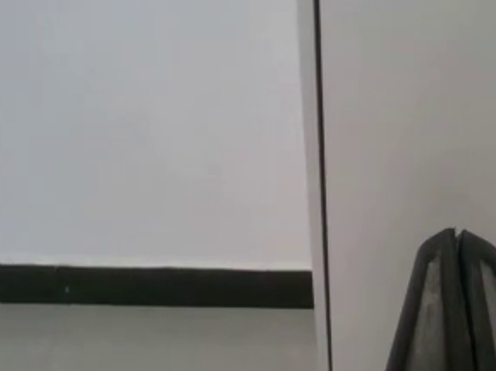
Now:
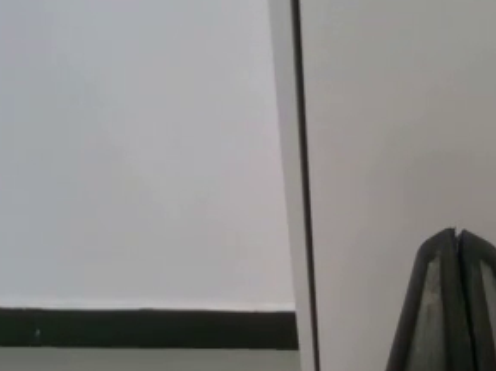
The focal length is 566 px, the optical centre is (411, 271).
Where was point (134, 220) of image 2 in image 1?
[160, 182]
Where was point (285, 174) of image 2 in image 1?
[311, 101]
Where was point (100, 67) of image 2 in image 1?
[134, 38]
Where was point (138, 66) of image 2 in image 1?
[168, 37]
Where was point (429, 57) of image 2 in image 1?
[428, 2]
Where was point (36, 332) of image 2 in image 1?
[66, 289]
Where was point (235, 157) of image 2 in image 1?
[253, 122]
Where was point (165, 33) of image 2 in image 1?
[193, 7]
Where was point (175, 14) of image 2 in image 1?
out of view
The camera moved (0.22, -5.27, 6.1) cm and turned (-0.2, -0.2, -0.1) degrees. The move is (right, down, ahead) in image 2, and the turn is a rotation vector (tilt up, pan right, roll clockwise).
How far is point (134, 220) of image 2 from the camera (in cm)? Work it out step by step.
In image 1: (160, 182)
Lens distortion: small
Corrected for the turn = (160, 182) rotated by (0.2, 0.2, 0.1) degrees = (162, 180)
Disparity in y = 180 - 220 = -40 px
Pixels from centre = 180 - 271 = -91 px
Depth = (focal length · move down - pixels from centre · move ahead) / disparity = (566 · (-5.27) - (-91) · 6.1) / (-40) = (-2982.82 - (-555.1)) / (-40) = -2427.72 / (-40) = 60.7 cm
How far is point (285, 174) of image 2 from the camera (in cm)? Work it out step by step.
In image 1: (311, 101)
Lens distortion: small
Corrected for the turn = (311, 101) rotated by (0.2, 0.2, 0.1) degrees = (313, 99)
Disparity in y = 99 - 174 = -75 px
Pixels from centre = 99 - 271 = -172 px
Depth = (focal length · move down - pixels from centre · move ahead) / disparity = (566 · (-5.27) - (-172) · 6.1) / (-75) = (-2982.82 - (-1049.2)) / (-75) = -1933.62 / (-75) = 25.8 cm
